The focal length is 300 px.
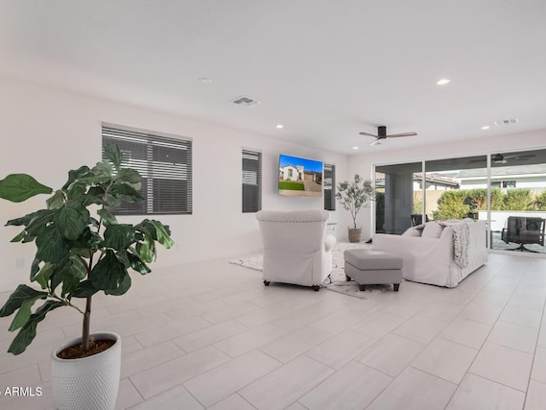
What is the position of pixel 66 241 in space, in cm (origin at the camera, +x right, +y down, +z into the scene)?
(-82, 14, 120)

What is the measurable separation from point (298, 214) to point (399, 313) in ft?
4.95

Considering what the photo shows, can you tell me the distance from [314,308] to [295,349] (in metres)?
0.87

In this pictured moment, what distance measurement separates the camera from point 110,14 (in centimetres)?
241

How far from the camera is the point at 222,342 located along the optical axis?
231 cm

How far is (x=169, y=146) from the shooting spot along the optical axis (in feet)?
16.9

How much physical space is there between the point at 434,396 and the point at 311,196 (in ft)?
20.0

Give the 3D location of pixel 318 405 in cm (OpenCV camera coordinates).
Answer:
(24, 107, 157)

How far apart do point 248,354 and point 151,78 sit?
3240mm

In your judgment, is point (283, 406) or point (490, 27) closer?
point (283, 406)

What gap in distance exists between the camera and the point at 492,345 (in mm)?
2203

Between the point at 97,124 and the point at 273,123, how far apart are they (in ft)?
9.26

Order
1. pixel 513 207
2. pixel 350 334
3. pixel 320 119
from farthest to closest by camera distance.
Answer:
1. pixel 513 207
2. pixel 320 119
3. pixel 350 334

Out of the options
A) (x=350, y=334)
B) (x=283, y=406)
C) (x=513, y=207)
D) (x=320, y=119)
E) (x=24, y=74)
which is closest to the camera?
(x=283, y=406)

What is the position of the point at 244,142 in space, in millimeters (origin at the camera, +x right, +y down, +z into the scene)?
(-594, -1300, 6215)

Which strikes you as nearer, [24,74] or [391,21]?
[391,21]

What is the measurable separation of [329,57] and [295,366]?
111 inches

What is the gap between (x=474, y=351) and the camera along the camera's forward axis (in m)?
2.10

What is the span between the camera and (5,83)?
3649 mm

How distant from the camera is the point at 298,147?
744 centimetres

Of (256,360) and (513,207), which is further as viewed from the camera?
(513,207)

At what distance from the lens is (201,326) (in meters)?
2.59

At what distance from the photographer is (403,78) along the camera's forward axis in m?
3.49
